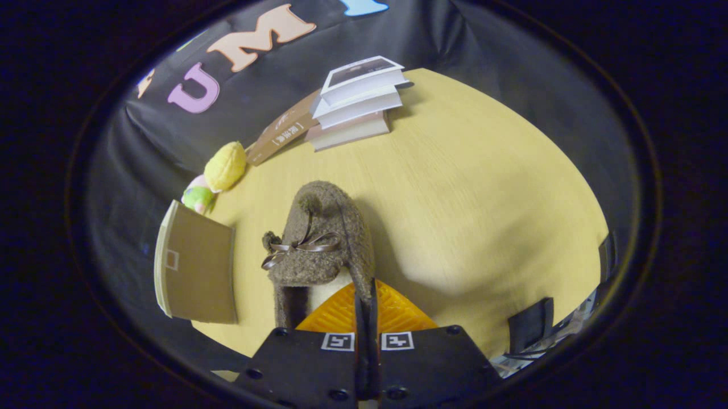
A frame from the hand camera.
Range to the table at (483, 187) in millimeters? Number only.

211

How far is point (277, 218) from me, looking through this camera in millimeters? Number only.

332

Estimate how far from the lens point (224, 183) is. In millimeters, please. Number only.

440

